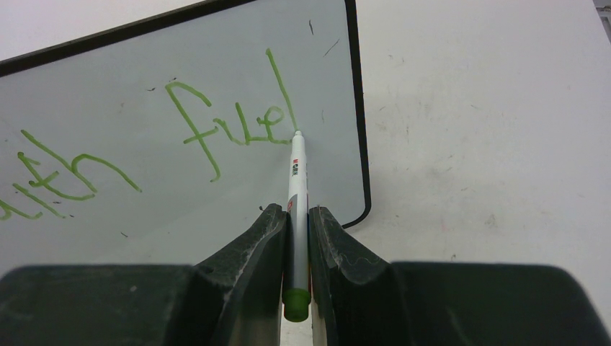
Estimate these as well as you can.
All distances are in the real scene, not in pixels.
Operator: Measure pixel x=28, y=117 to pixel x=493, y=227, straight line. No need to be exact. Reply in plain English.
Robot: Straight line: 15 inches.
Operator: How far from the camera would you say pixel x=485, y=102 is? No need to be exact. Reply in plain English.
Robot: 14 inches, roughly.
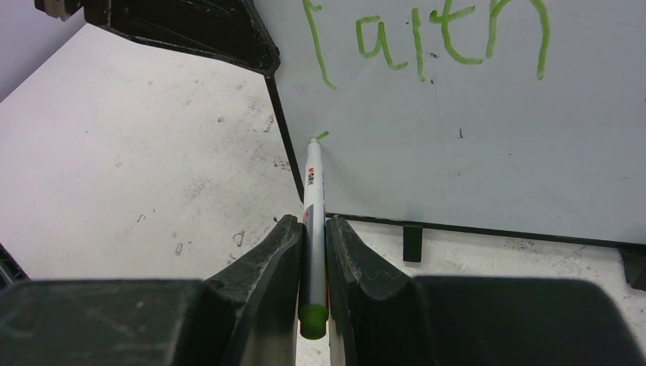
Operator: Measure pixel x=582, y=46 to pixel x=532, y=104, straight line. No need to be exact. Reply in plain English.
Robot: Straight line: 1 inch.
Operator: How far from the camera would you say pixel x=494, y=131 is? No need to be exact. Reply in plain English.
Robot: 7 inches, roughly.
